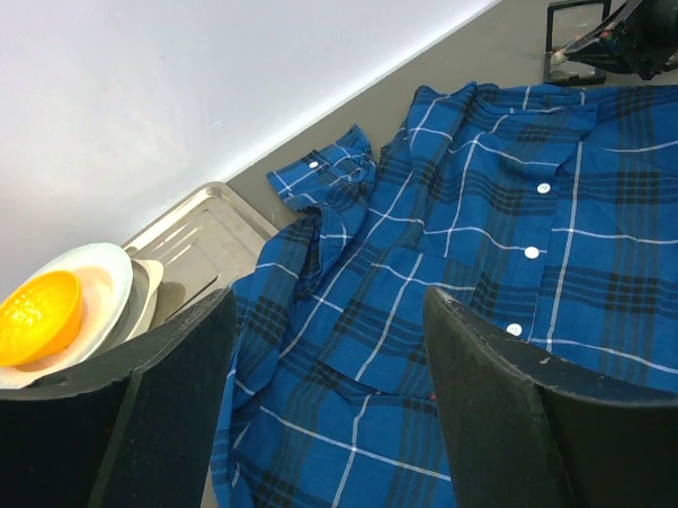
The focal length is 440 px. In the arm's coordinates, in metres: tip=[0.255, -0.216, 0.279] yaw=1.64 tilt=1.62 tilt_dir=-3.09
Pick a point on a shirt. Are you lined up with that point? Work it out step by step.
Shirt: pixel (526, 201)
Spot straight below the gripper: (433, 490)
Gap right in the image ~ 0.139 m
Gap up in the image ~ 0.262 m
Image right, in the arm's axes = (cos(yaw), sin(yaw)) = (cos(1.64), sin(1.64)) = (-0.069, 0.998)
Image up, in the arm's axes = (-sin(yaw), cos(yaw)) = (-0.998, -0.069)
Move = gap right * image right + gap up * image up = 0.139 * (-0.069, 0.998) + 0.262 * (-0.998, -0.069) = (-0.271, 0.121) m
New position = tip + move = (0.255, -0.216) + (-0.271, 0.121) = (-0.016, -0.095) m
Length of the move = sqrt((-0.271)**2 + 0.121**2) = 0.297 m
Lined up (within 0.02 m)? 0.297 >= 0.02, so no
